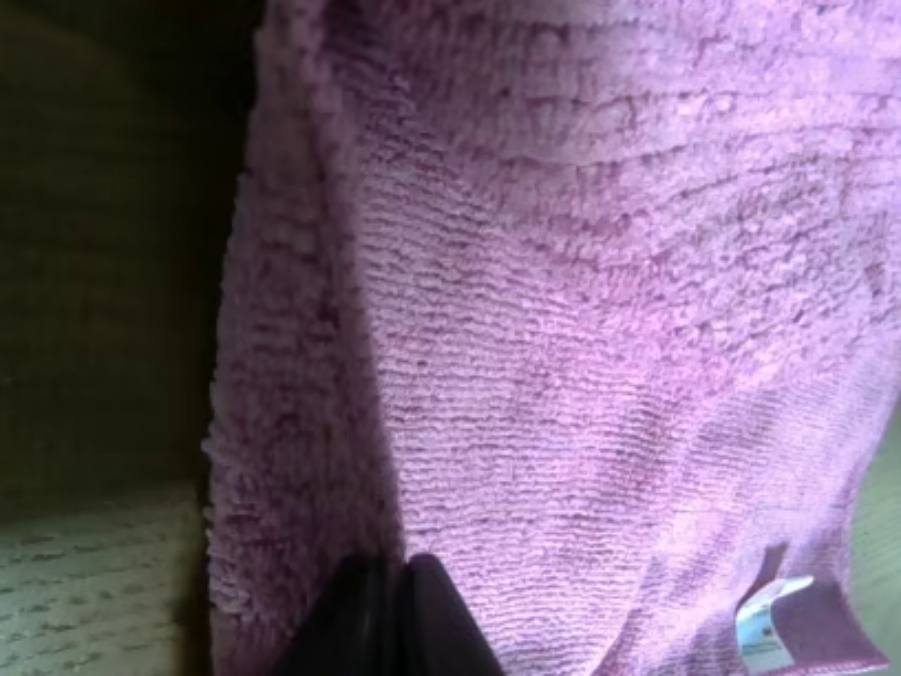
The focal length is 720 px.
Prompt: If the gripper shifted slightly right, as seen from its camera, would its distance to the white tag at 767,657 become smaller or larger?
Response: smaller

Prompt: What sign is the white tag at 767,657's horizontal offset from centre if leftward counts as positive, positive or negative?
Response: negative

